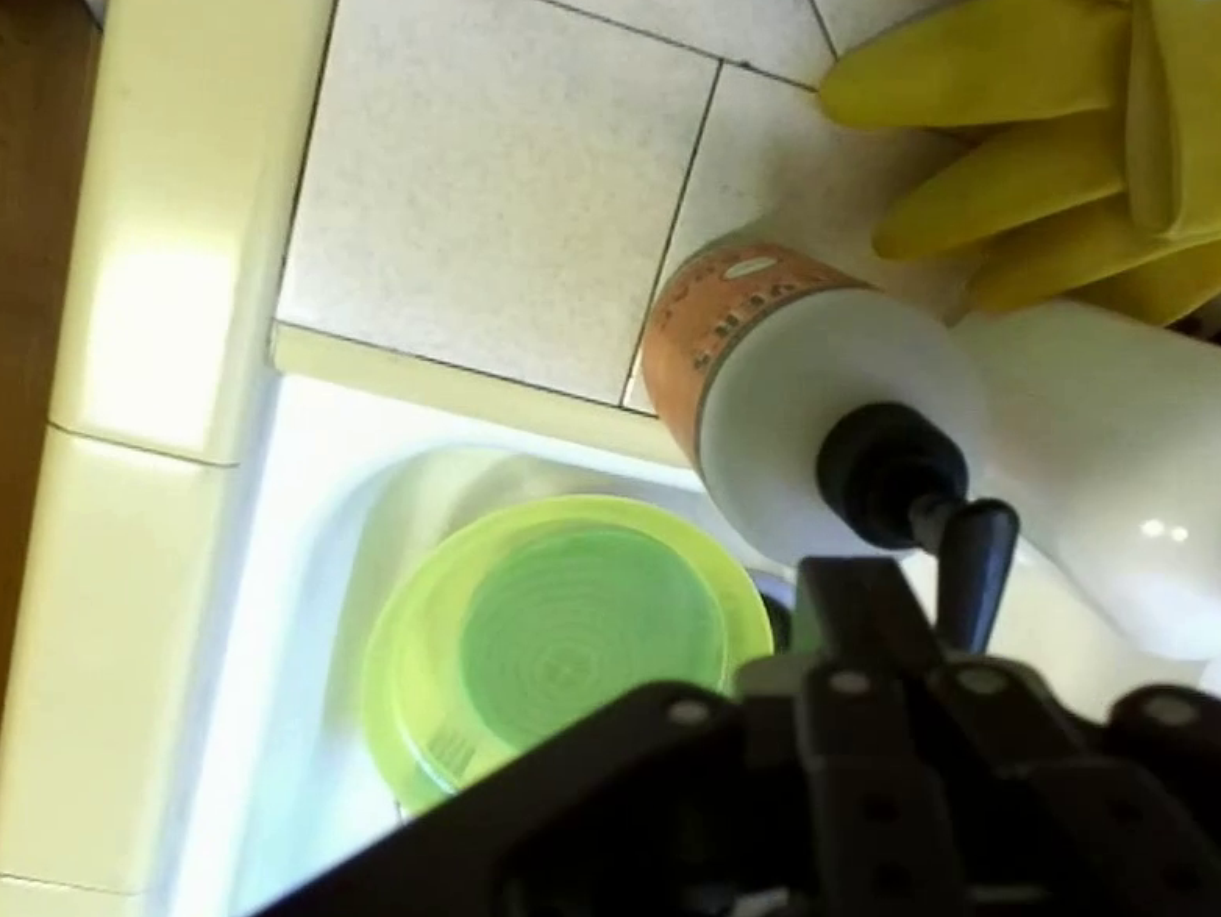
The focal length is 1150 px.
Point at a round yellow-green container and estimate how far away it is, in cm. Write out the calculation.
Pixel: (575, 600)
Endpoints: (362, 700), (727, 555)
Span in the image = sqrt((727 - 362)^2 + (700 - 555)^2) = 393 px
True span ≈ 17.2 cm
Depth = focal length * true span / span in the image = 1150 * 17.2 / 393 = 50.3 cm
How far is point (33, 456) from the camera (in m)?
1.205
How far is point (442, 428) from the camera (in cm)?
37.6
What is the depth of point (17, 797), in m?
0.367
